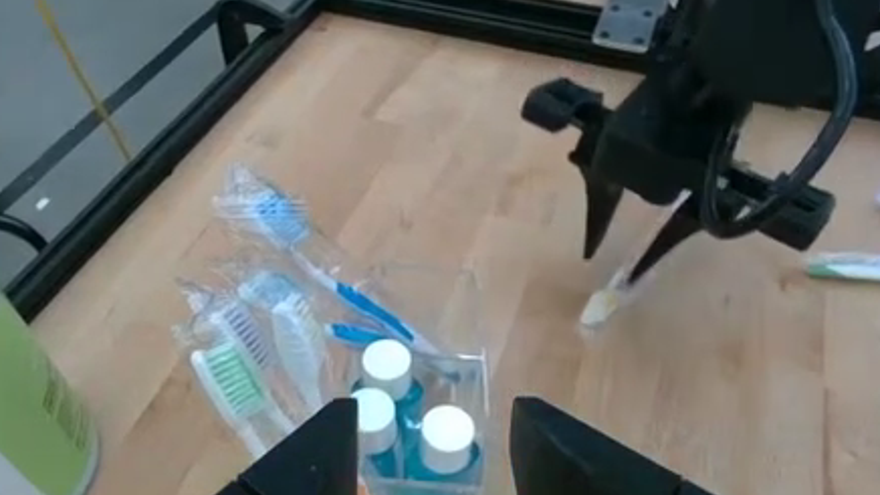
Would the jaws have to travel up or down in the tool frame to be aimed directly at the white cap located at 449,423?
down
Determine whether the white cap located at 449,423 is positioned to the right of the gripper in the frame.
Yes.
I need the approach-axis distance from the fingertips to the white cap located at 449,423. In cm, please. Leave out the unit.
14.3
